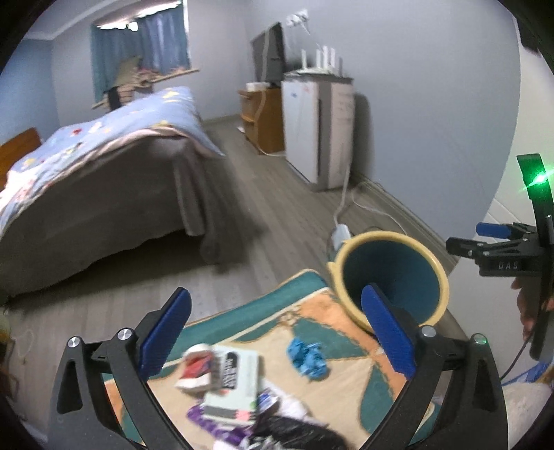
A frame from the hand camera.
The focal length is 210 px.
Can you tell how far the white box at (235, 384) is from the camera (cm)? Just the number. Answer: 24.2
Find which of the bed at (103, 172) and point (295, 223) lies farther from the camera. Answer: point (295, 223)
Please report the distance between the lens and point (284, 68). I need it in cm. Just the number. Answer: 110.9
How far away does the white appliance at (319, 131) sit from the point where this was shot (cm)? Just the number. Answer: 90.2
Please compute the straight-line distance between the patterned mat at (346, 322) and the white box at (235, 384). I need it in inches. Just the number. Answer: 8.3
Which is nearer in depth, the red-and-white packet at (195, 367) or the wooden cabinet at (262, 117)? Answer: red-and-white packet
